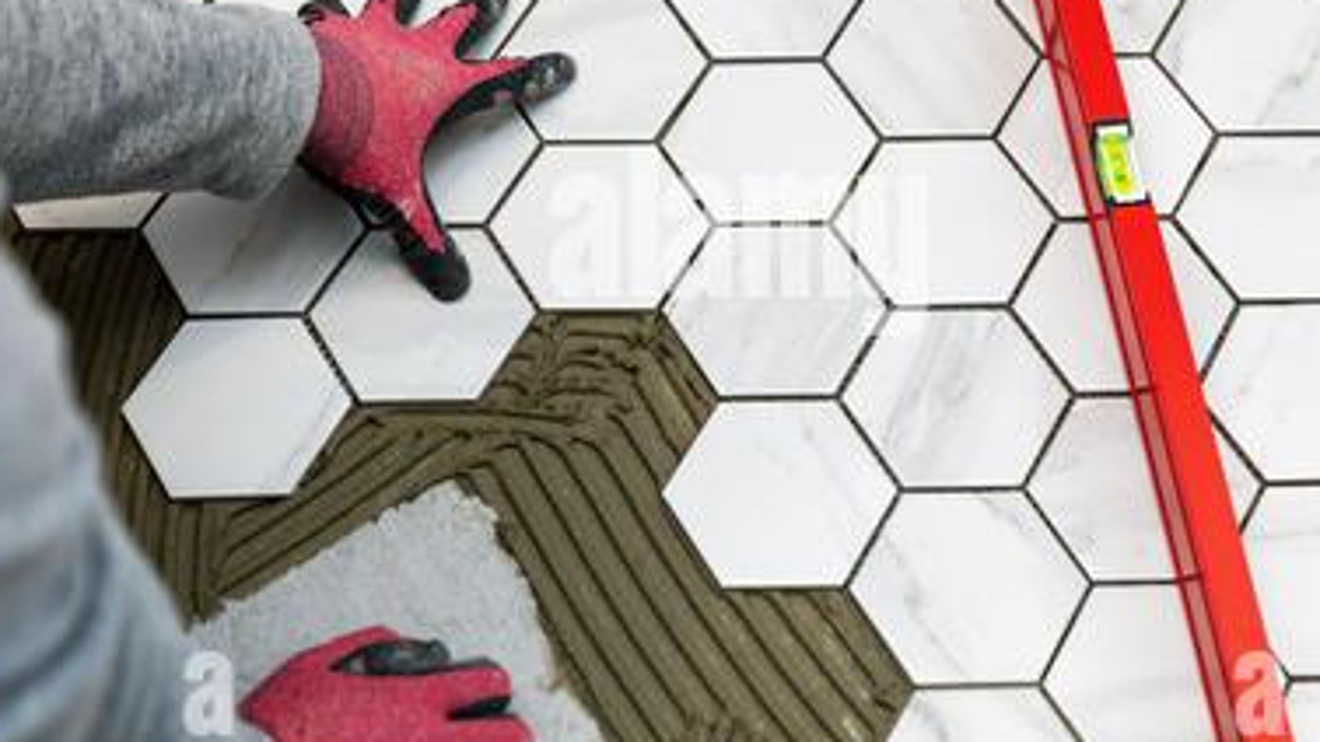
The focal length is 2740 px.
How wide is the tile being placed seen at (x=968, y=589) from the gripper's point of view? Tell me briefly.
0.13 m wide.
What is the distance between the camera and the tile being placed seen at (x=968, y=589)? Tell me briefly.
Roughly 1.65 m.
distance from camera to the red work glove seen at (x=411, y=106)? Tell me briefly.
About 1.72 m.
